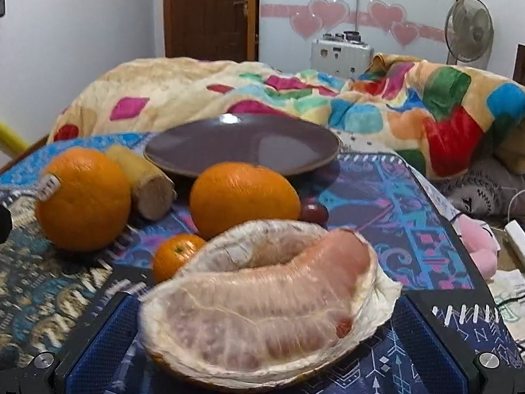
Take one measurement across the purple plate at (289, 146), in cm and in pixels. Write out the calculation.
Physical span ≈ 19.3 cm
Edge pixels: (145, 146), (339, 143)
Span in pixels = sqrt((339 - 145)^2 + (146 - 143)^2) = 194 px
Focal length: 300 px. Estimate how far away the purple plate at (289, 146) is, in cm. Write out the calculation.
Depth = focal length * physical span / span in pixels = 300 * 19.3 / 194 = 29.8 cm
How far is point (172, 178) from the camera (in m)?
0.240
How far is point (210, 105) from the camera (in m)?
0.551
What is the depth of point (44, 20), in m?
1.018
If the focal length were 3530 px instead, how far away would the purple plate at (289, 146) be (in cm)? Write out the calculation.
Depth = focal length * physical span / span in pixels = 3530 * 19.3 / 194 = 351.2 cm
